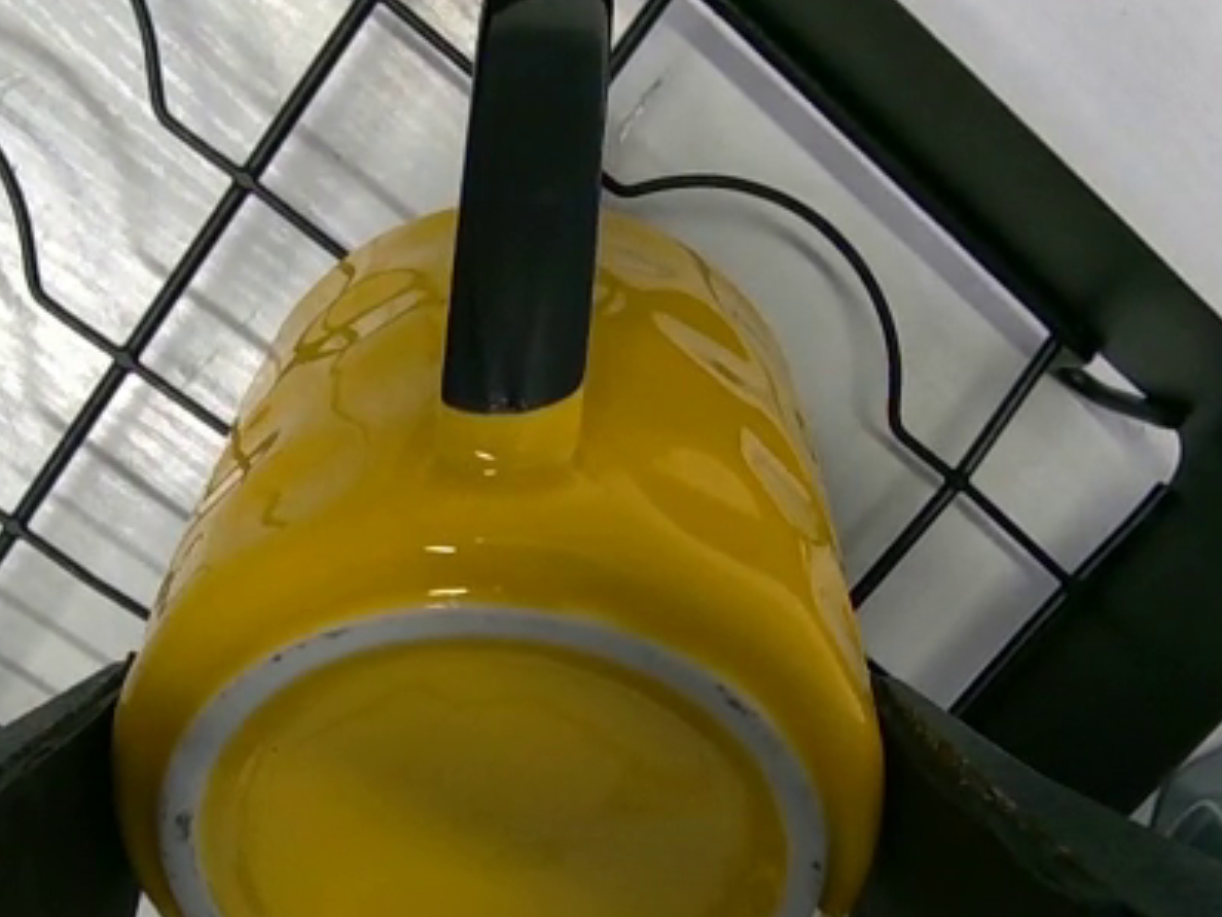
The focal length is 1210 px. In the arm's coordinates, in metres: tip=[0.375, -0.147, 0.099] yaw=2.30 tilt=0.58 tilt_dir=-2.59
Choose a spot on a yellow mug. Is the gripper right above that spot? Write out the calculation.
Yellow mug: pixel (504, 736)
Going straight down, the gripper lands at: (512, 697)
Gap right in the image: about -0.003 m
Gap up in the image: about 0.013 m (measured in the arm's xy plane; from this camera angle, the point appears below the landing spot)
Image right, in the arm's axes = (cos(yaw), sin(yaw)) = (cos(2.30), sin(2.30)) = (-0.666, 0.746)
Image up, in the arm's axes = (-sin(yaw), cos(yaw)) = (-0.746, -0.666)
Move = gap right * image right + gap up * image up = -0.003 * (-0.666, 0.746) + 0.013 * (-0.746, -0.666) = (-0.008, -0.011) m
Goal = tip + move = (0.375, -0.147) + (-0.008, -0.011) = (0.367, -0.158) m
Distance to move = sqrt((-0.008)^2 + (-0.011)^2) = 0.014 m
Lined up (within 0.02 m)? 0.014 < 0.02, so yes
